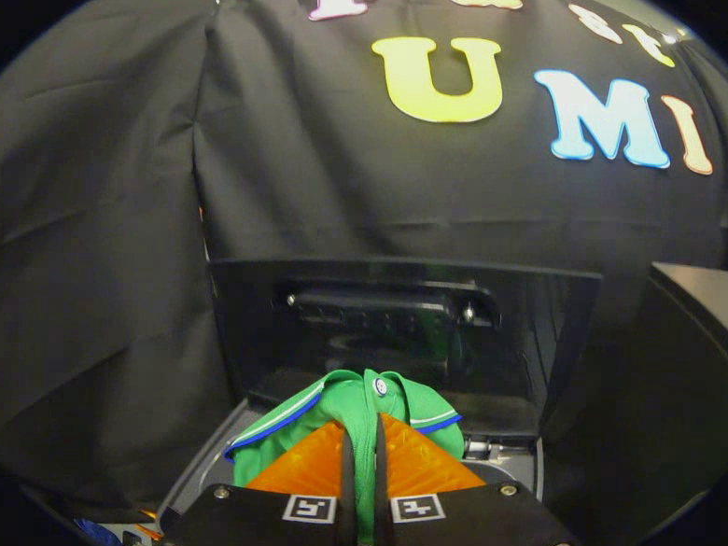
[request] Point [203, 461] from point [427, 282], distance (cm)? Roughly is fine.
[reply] 32 cm
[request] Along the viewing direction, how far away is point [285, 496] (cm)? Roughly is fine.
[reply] 6 cm
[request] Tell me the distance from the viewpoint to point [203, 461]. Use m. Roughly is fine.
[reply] 0.24 m
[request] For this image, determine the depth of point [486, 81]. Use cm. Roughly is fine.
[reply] 56 cm
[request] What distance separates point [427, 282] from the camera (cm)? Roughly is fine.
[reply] 24 cm
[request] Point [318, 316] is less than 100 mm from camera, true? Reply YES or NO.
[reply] NO
